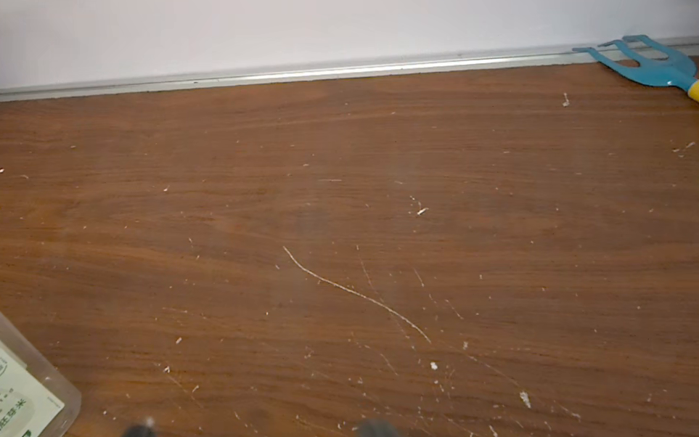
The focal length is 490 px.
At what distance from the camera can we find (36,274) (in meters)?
0.418

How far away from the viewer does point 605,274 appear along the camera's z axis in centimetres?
42.1

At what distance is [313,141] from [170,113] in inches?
7.49

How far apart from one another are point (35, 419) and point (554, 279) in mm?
389

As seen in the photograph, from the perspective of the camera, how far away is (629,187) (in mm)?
474

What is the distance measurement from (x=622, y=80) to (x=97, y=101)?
60.1cm

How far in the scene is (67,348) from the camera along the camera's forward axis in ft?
1.230

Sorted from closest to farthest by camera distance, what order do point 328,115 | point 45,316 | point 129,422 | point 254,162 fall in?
point 129,422 < point 45,316 < point 254,162 < point 328,115

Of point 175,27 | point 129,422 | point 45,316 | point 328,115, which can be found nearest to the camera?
point 129,422

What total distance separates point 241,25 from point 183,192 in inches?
9.21

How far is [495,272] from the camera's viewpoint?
1.382 feet

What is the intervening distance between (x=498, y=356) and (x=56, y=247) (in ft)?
1.297

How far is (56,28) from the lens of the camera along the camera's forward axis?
576 mm

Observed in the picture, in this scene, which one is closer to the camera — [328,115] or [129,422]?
[129,422]

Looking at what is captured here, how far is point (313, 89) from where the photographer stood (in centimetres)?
57.5

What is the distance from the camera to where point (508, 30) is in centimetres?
60.6

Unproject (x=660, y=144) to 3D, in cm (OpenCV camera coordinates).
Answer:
(26.4, -6.6, 50.6)

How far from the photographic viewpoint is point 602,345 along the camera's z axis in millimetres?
386

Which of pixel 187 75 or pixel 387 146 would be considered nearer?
pixel 387 146

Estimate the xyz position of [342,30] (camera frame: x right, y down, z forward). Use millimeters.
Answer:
(-12, -217, 597)

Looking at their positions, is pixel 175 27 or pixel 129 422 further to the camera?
pixel 175 27

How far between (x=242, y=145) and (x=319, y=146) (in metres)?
0.084

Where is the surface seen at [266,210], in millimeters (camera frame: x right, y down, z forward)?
(-81, -9, 462)
